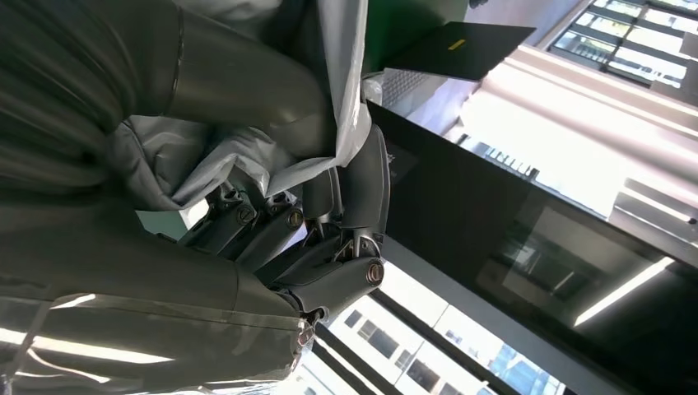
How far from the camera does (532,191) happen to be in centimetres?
33.3

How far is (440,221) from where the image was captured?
0.31 m

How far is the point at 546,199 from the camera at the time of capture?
32.8 centimetres

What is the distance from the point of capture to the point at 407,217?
31.7cm

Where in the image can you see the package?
(239, 164)
